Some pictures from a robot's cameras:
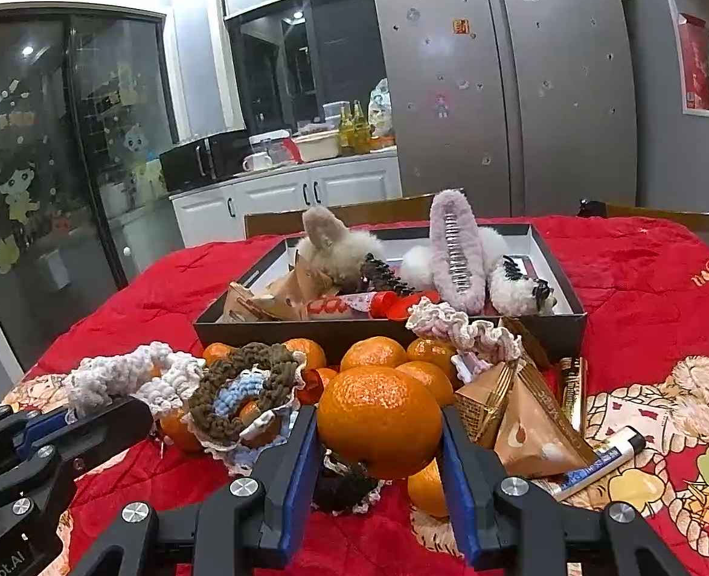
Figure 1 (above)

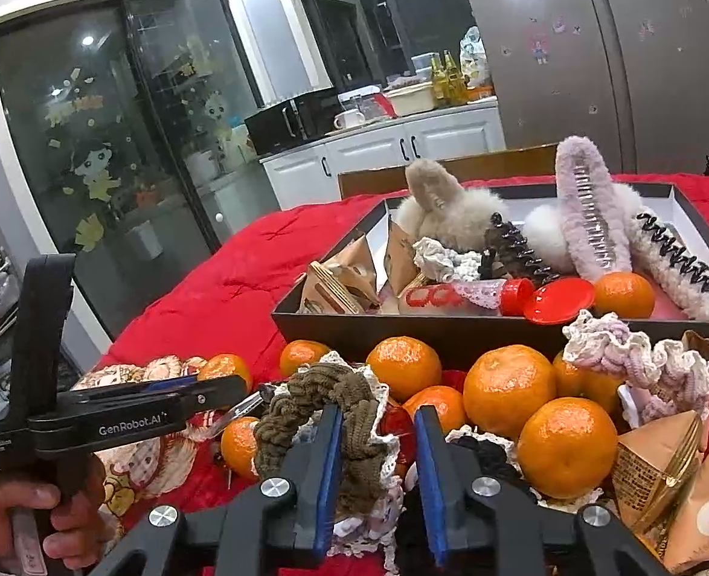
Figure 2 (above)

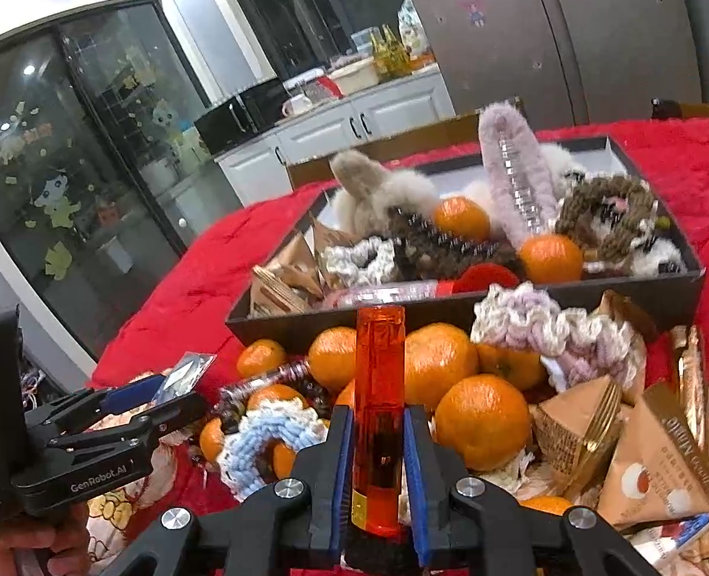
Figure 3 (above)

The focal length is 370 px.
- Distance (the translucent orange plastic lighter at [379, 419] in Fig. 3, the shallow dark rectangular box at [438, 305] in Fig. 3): 8.8 cm
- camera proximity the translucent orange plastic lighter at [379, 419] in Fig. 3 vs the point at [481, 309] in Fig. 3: The translucent orange plastic lighter at [379, 419] in Fig. 3
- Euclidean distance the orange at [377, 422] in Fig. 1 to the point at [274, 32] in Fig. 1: 246.8 cm
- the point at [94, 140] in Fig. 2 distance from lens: 125.9 cm
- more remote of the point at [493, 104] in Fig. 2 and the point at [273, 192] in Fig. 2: The point at [273, 192] in Fig. 2
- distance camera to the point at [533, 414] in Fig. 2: 12.2 cm
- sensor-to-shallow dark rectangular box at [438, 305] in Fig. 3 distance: 18.6 cm
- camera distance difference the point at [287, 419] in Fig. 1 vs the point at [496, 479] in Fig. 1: 11.2 cm
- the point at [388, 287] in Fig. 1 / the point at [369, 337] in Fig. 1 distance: 6.8 cm
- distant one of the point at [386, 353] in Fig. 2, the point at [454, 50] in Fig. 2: The point at [454, 50] in Fig. 2
